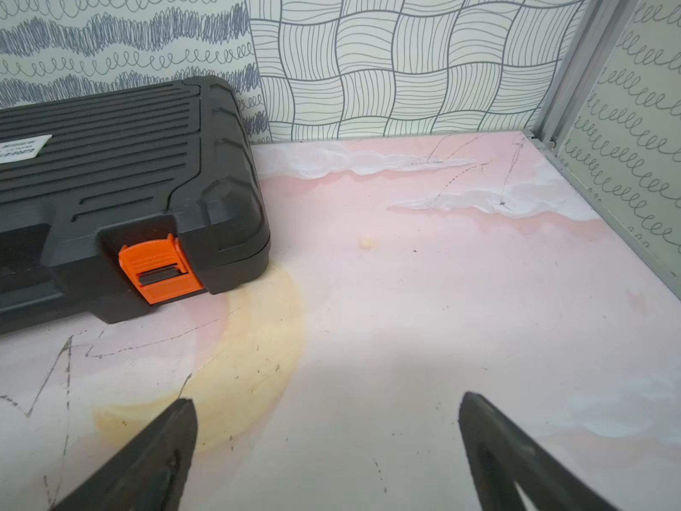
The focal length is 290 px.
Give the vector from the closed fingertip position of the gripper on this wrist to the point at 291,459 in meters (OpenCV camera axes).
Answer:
(-0.023, 0.055, 0.062)

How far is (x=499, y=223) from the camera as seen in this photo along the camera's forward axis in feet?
0.909

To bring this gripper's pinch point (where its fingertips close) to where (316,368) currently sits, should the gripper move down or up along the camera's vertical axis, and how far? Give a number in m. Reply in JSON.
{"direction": "down", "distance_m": 0.020}

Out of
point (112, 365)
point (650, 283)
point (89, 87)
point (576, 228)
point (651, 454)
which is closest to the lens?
point (651, 454)

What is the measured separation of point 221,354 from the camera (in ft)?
0.640

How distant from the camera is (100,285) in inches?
6.70

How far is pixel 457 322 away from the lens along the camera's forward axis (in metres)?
0.211

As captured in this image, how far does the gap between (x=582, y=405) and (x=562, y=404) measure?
0.011 meters

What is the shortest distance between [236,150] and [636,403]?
1.011ft

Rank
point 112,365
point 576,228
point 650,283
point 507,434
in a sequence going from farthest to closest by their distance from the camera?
point 576,228 > point 650,283 > point 112,365 > point 507,434

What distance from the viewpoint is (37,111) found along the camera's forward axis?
282mm

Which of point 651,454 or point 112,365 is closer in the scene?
point 651,454

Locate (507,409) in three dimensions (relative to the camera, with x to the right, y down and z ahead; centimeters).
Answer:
(9.7, 8.4, 17.5)

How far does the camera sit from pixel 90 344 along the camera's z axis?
199 millimetres

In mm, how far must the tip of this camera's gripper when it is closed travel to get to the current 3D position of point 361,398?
90

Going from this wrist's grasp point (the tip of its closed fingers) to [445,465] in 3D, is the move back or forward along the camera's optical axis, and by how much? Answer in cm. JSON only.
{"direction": "forward", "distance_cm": 6.1}

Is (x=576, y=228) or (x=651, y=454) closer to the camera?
(x=651, y=454)

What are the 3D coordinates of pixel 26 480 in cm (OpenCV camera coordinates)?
(-17.2, 11.5, 14.9)

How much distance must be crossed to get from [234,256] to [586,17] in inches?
18.10

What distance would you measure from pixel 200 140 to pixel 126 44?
225mm

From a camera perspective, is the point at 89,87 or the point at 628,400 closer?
the point at 628,400

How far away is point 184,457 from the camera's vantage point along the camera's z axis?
0.087 m

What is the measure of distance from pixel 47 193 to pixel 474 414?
0.278 metres

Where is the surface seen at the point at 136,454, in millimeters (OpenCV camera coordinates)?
(-50, 45, 68)

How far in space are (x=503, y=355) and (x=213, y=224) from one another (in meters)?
0.204

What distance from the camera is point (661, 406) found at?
0.177 m

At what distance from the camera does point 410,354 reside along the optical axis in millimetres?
196
